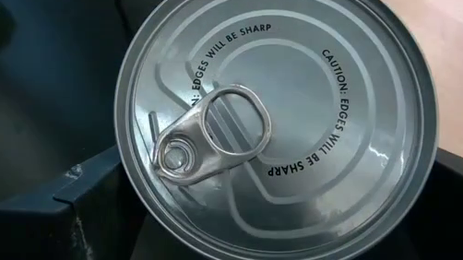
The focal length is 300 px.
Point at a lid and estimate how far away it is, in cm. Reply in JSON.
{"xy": [272, 33], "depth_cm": 9.0}
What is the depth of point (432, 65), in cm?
15.7
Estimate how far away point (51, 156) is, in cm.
26.4
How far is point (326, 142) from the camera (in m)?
0.079
